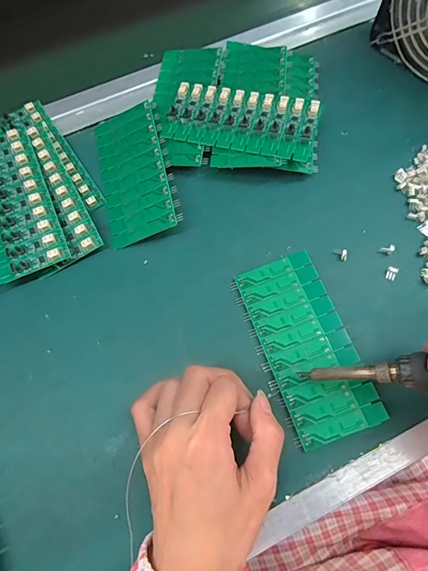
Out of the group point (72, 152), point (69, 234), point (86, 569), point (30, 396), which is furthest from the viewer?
point (72, 152)

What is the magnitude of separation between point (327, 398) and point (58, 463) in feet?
0.65

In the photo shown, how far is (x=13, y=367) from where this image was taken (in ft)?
0.92

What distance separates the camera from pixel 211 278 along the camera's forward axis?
11.98 inches

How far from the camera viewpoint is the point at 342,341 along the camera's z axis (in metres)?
0.27

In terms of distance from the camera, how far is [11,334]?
0.945 feet

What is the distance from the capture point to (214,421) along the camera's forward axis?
0.21m

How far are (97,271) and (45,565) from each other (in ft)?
0.68

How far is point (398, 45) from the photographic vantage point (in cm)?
36.7

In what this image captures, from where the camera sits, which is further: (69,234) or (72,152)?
(72,152)

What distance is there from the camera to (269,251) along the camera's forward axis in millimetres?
311

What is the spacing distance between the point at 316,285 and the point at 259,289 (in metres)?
0.05

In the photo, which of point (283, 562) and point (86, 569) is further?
point (283, 562)

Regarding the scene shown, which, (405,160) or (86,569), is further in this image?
(405,160)

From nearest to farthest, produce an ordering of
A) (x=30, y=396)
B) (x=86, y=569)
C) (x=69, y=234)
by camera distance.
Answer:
1. (x=86, y=569)
2. (x=30, y=396)
3. (x=69, y=234)

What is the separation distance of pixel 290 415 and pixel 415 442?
16.4 cm

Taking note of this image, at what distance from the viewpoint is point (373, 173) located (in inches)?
13.34

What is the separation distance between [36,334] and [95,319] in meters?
0.05

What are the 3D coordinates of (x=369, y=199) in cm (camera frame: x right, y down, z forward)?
(14.1, -7.8, 32.8)

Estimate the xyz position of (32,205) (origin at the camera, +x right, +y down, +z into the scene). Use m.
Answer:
(-0.154, -0.068, 0.304)

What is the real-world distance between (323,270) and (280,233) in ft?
0.16

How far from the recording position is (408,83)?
0.38m

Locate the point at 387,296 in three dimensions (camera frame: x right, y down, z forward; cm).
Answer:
(14.1, 0.9, 29.4)
